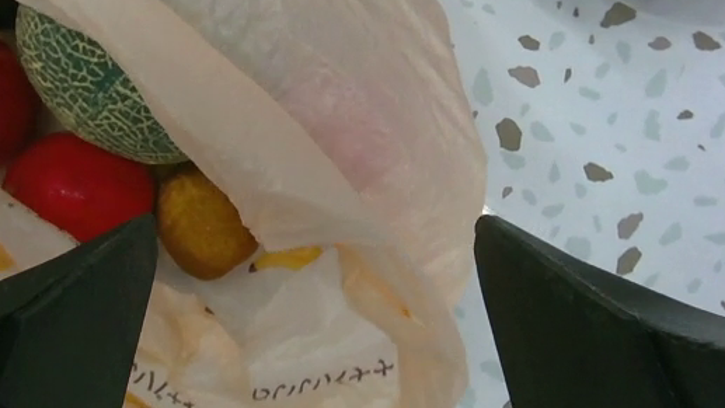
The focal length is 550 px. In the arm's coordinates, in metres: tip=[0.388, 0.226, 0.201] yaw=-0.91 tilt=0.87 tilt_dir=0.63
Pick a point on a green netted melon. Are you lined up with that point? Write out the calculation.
Green netted melon: at (91, 90)
Where the gripper would land if lowered straight down: (312, 216)
Error right in the image: about -0.090 m
Error up in the image: about 0.047 m
Image right, in the arm's axes = (cos(yaw), sin(yaw)) = (cos(-0.91), sin(-0.91)) = (0.614, -0.790)
Image up, in the arm's axes = (-sin(yaw), cos(yaw)) = (0.790, 0.614)
Move = error right * image right + error up * image up = -0.090 * (0.614, -0.790) + 0.047 * (0.790, 0.614) = (-0.018, 0.100) m
New position = tip + move = (0.388, 0.226) + (-0.018, 0.100) = (0.370, 0.326) m
Distance to move = sqrt((-0.018)^2 + 0.100^2) = 0.102 m
Lined up (within 0.02 m)? 0.102 >= 0.02, so no
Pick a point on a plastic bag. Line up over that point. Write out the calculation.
Plastic bag: at (323, 41)
Where the gripper would land if lowered straight down: (312, 216)
Error right in the image: about 0.004 m
Error up in the image: about 0.063 m
Image right, in the arm's axes = (cos(yaw), sin(yaw)) = (cos(-0.91), sin(-0.91)) = (0.614, -0.790)
Image up, in the arm's axes = (-sin(yaw), cos(yaw)) = (0.790, 0.614)
Move = error right * image right + error up * image up = 0.004 * (0.614, -0.790) + 0.063 * (0.790, 0.614) = (0.052, 0.036) m
New position = tip + move = (0.388, 0.226) + (0.052, 0.036) = (0.440, 0.262) m
Distance to move = sqrt(0.052^2 + 0.036^2) = 0.063 m
Lined up before moving (within 0.02 m)? 0.063 >= 0.02, so no
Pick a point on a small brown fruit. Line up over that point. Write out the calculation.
Small brown fruit: at (201, 223)
Where the gripper would land if lowered straight down: (312, 216)
Error right in the image: about -0.057 m
Error up in the image: about -0.016 m
Image right, in the arm's axes = (cos(yaw), sin(yaw)) = (cos(-0.91), sin(-0.91)) = (0.614, -0.790)
Image up, in the arm's axes = (-sin(yaw), cos(yaw)) = (0.790, 0.614)
Move = error right * image right + error up * image up = -0.057 * (0.614, -0.790) + (-0.016) * (0.790, 0.614) = (-0.048, 0.035) m
New position = tip + move = (0.388, 0.226) + (-0.048, 0.035) = (0.340, 0.261) m
Distance to move = sqrt((-0.048)^2 + 0.035^2) = 0.059 m
Lined up before moving (within 0.02 m)? 0.059 >= 0.02, so no
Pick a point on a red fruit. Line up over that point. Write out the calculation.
Red fruit: at (70, 184)
Where the gripper would land if lowered straight down: (312, 216)
Error right in the image: about -0.116 m
Error up in the image: about 0.006 m
Image right, in the arm's axes = (cos(yaw), sin(yaw)) = (cos(-0.91), sin(-0.91)) = (0.614, -0.790)
Image up, in the arm's axes = (-sin(yaw), cos(yaw)) = (0.790, 0.614)
Move = error right * image right + error up * image up = -0.116 * (0.614, -0.790) + 0.006 * (0.790, 0.614) = (-0.066, 0.095) m
New position = tip + move = (0.388, 0.226) + (-0.066, 0.095) = (0.322, 0.321) m
Distance to move = sqrt((-0.066)^2 + 0.095^2) = 0.116 m
Lined up before moving (within 0.02 m)? 0.116 >= 0.02, so no
